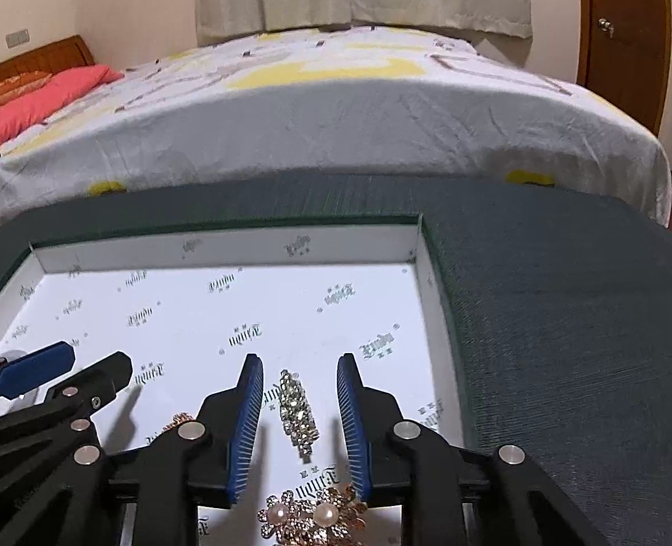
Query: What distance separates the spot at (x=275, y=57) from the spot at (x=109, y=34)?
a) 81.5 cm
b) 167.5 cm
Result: b
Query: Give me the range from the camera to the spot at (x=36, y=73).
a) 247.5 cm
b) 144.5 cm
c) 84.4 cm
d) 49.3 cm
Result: c
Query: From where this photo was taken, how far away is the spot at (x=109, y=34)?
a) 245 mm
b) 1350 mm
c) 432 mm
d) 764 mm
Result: b
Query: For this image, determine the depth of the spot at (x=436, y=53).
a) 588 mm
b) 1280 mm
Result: a
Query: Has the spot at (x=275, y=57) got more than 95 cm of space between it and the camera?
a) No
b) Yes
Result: a
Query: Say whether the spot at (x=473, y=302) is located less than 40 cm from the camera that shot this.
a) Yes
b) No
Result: a
